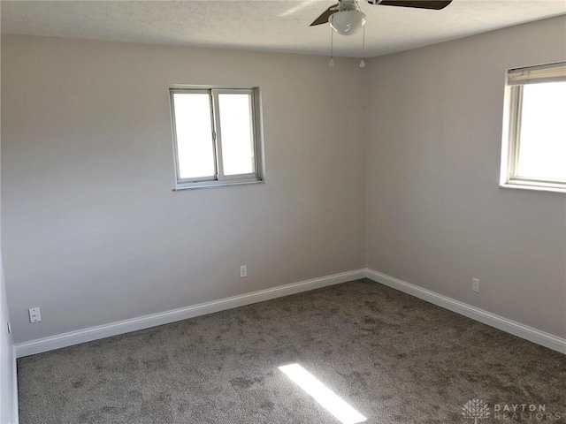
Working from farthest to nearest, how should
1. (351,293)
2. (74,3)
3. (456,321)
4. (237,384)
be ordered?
(351,293)
(456,321)
(237,384)
(74,3)

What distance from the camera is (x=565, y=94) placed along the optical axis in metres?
2.89

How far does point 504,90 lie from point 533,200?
0.84m

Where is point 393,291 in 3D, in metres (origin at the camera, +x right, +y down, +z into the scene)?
(1.11, 0.80, 4.25)

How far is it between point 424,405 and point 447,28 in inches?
99.4

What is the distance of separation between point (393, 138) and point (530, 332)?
2043 millimetres

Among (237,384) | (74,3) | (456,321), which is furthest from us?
(456,321)

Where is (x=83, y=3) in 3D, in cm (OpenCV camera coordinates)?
(-107, -112, 228)

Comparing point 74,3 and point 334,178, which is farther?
point 334,178

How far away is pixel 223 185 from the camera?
3.80m

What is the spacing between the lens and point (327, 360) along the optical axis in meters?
2.99

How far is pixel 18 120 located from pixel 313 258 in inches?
111

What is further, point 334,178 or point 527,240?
point 334,178

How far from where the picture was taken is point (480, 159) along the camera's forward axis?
3.36 meters

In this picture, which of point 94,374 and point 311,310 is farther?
point 311,310

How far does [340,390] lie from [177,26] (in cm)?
257

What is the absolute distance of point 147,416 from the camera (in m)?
2.46

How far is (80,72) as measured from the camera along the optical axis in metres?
3.11

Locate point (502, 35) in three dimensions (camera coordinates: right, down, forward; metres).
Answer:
(1.59, -1.28, 3.07)

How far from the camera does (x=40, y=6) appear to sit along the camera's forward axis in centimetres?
232

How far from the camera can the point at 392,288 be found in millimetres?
4344

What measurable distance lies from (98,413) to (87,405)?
134mm

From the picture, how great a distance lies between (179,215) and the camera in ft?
11.9
